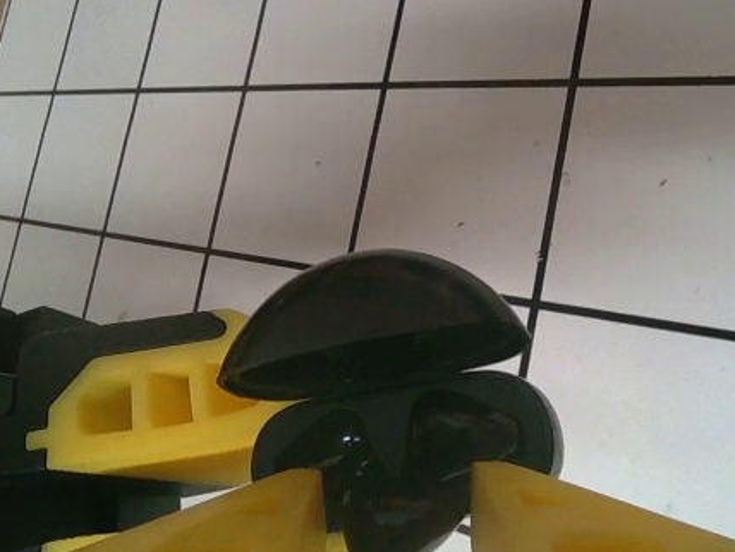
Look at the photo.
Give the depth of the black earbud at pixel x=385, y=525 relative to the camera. 97mm
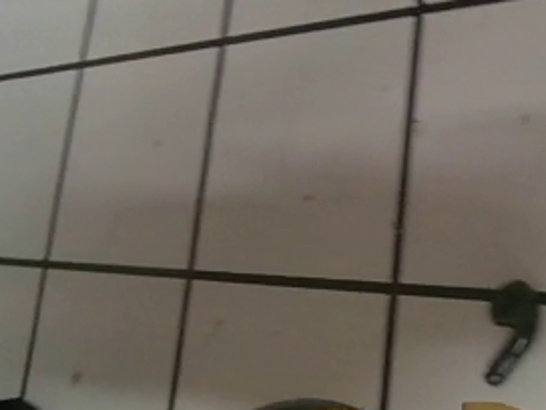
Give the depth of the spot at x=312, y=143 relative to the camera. 303mm
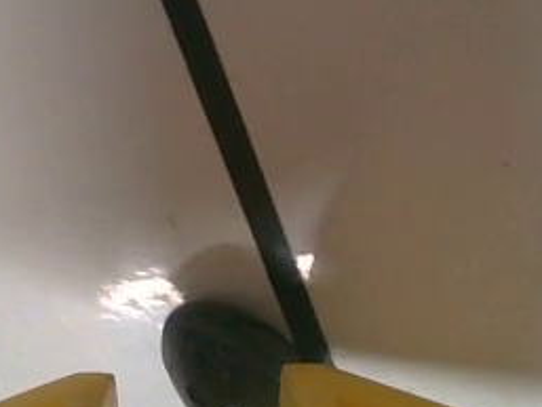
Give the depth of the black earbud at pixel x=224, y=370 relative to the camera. 100mm
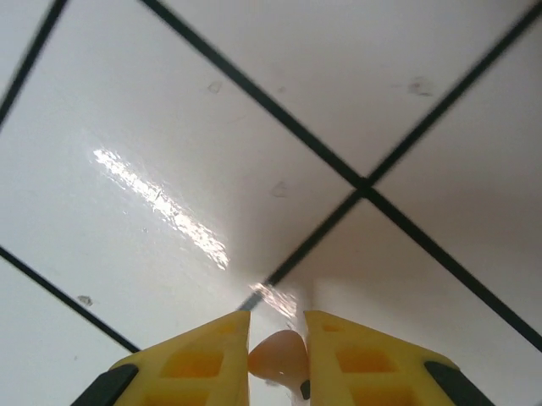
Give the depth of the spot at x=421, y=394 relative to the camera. 54mm
